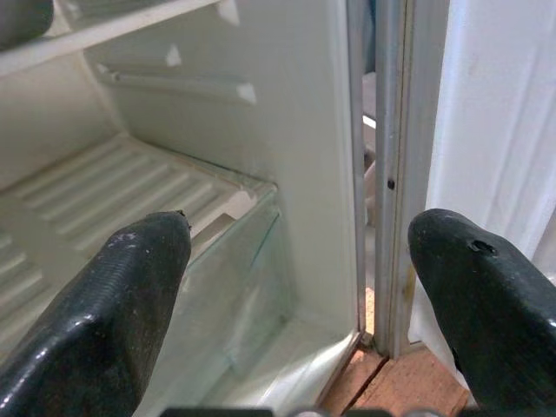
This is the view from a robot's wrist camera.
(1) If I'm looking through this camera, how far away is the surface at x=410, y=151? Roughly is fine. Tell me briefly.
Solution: Roughly 26 centimetres.
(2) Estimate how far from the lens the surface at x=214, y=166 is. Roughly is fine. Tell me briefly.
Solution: 39 centimetres from the camera.
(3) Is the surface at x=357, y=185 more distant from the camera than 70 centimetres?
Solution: No.
